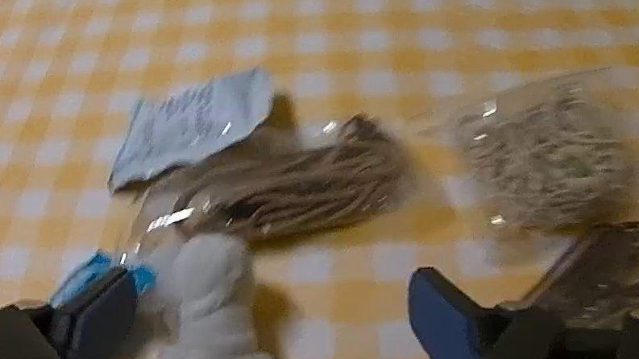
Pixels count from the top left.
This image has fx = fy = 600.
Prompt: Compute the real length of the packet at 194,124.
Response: 8.9 centimeters

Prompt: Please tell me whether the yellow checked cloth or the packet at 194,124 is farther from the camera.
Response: the yellow checked cloth

